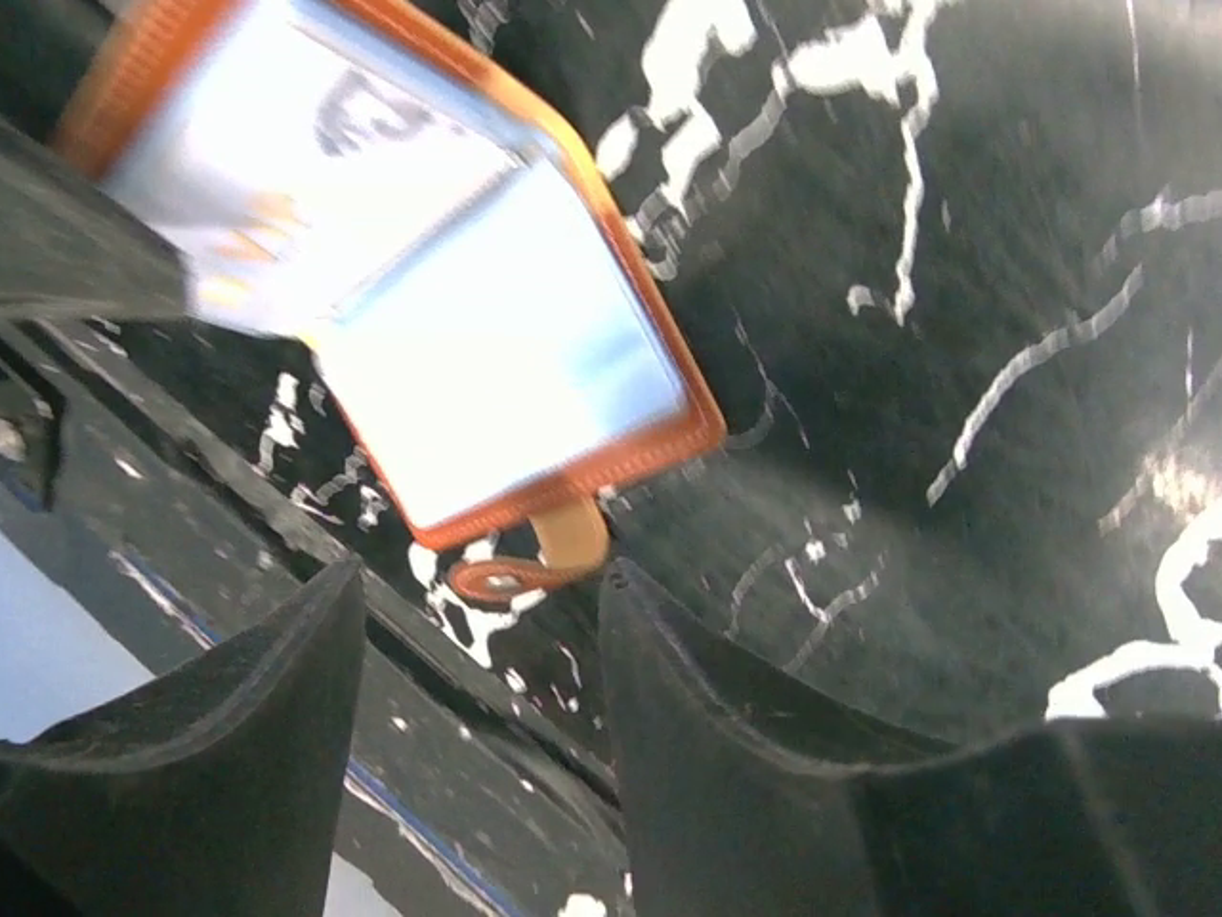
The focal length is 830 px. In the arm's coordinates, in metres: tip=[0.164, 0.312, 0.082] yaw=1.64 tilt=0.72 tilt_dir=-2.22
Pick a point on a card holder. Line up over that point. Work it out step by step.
Card holder: at (480, 319)
Where the gripper would land: (612, 463)
Gap right in the picture ≈ -0.033 m
Gap up in the picture ≈ 0.030 m
Picture right, in the arm's axes = (cos(yaw), sin(yaw)) = (cos(1.64), sin(1.64)) = (-0.069, 0.998)
Picture up, in the arm's axes = (-sin(yaw), cos(yaw)) = (-0.998, -0.069)
Move = gap right × picture right + gap up × picture up = -0.033 × (-0.069, 0.998) + 0.030 × (-0.998, -0.069) = (-0.028, -0.035) m
New position = tip + move = (0.164, 0.312) + (-0.028, -0.035) = (0.136, 0.277) m
Distance to move = √((-0.028)² + (-0.035)²) = 0.045 m
Lined up before moving (within 0.02 m)? 0.045 ≥ 0.02, so no
